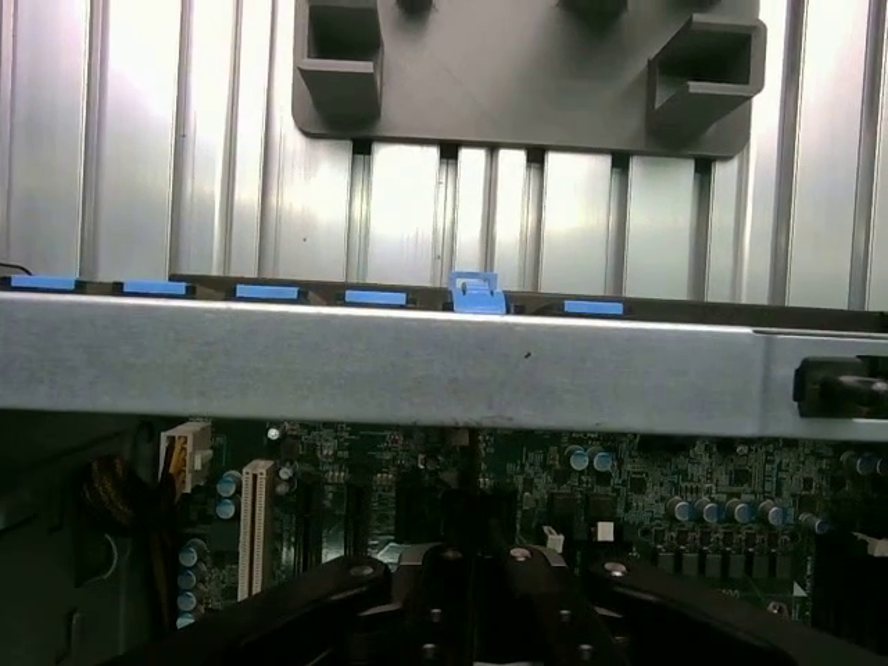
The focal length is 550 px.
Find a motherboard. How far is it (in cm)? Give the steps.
Pixel: (729, 514)
Endpoints: (181, 523), (830, 523)
Span in pixels = 830 - 181 = 649 px
Actual span ≈ 27.6 cm
Distance = focal length * actual span / span in pixels = 550 * 27.6 / 649 = 23.4 cm
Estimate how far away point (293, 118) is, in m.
0.24
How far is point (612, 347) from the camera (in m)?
0.08
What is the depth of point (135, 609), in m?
0.21
